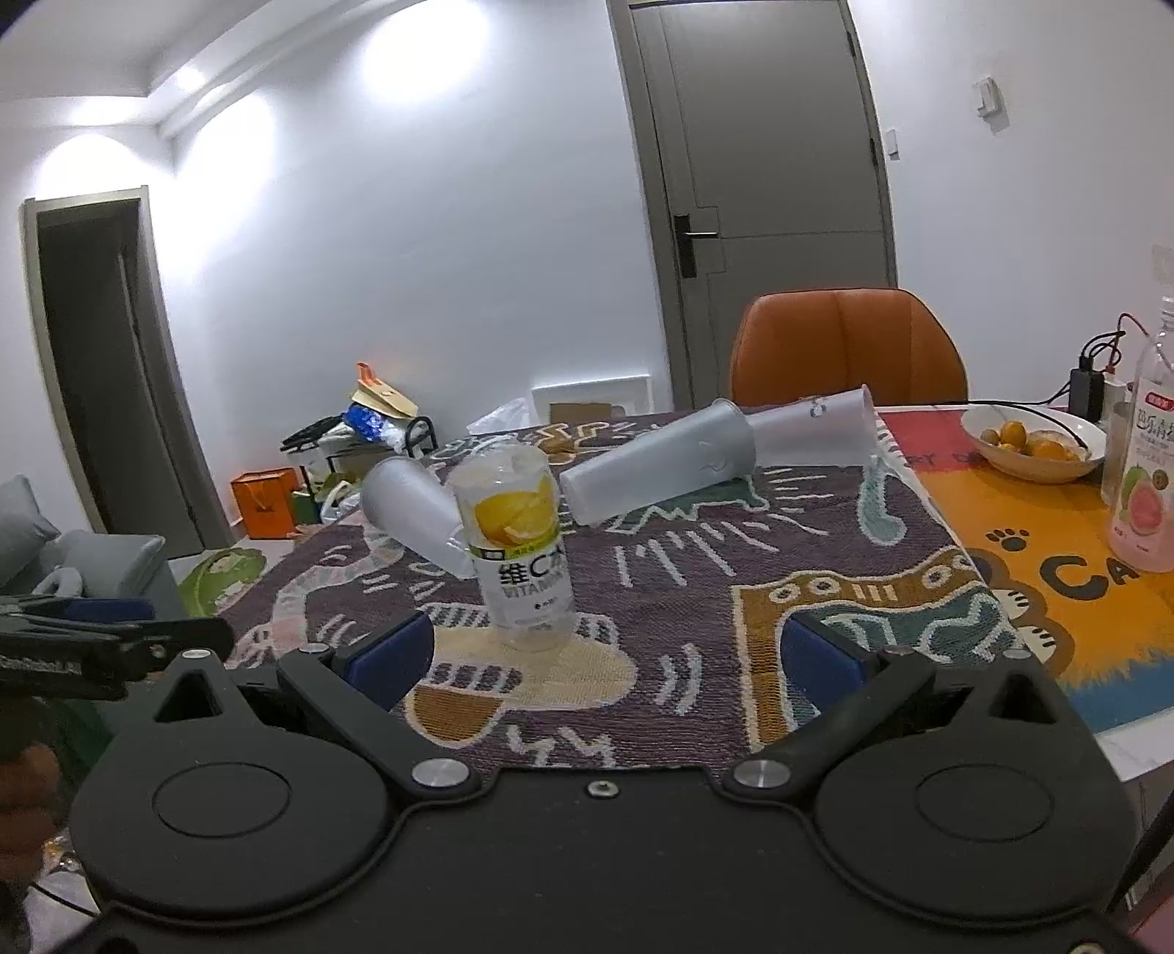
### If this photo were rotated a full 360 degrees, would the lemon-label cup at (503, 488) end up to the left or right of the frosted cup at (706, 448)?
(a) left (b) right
a

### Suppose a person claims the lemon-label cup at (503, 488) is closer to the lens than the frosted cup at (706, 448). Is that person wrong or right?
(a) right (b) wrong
a

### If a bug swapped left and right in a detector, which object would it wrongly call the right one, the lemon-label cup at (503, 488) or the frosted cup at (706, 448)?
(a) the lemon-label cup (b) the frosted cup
a

